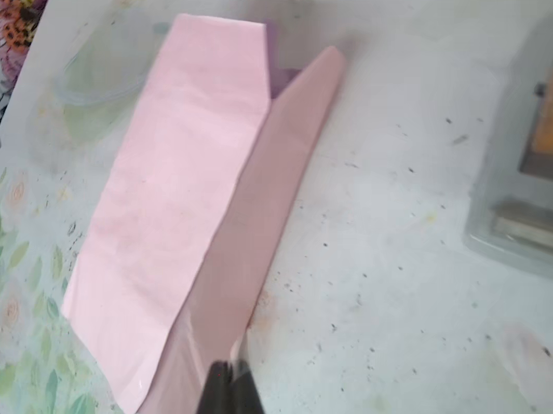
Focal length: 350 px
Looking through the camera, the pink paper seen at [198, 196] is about 9.4 in away.
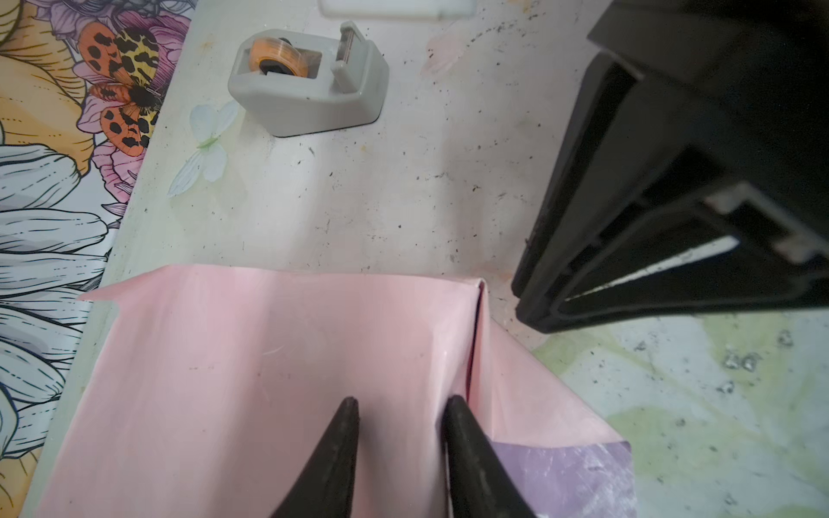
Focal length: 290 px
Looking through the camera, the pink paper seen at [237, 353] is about 4.8 in away.
